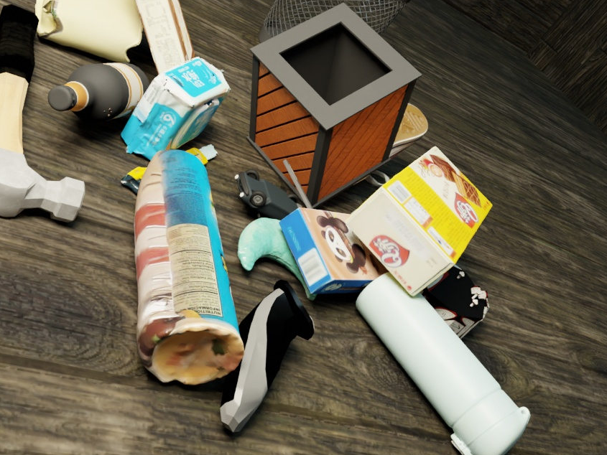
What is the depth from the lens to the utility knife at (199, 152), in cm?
74.1
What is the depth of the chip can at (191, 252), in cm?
57.5
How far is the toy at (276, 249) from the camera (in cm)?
70.5
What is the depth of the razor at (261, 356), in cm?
55.6
